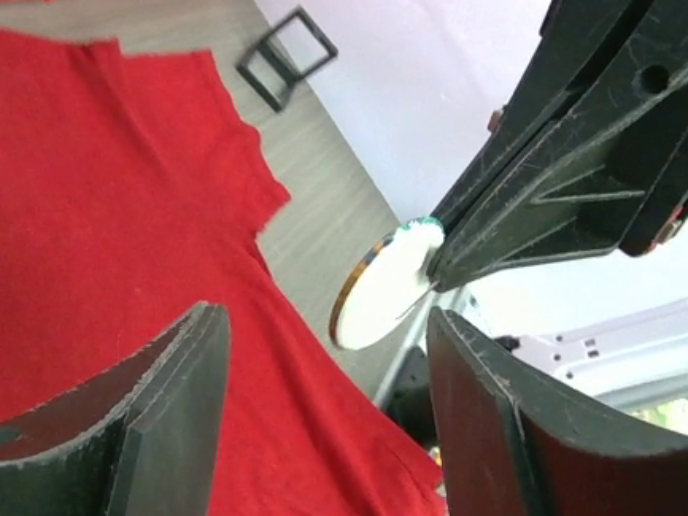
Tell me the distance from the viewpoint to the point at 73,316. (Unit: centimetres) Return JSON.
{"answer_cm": 40.6}

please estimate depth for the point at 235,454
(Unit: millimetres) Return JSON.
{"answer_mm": 464}

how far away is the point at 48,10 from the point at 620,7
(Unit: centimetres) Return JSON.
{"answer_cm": 47.4}

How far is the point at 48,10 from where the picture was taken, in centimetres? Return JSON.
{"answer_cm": 49.8}

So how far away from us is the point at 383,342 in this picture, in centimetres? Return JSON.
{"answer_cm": 68.4}

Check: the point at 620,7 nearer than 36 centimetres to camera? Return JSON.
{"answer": true}

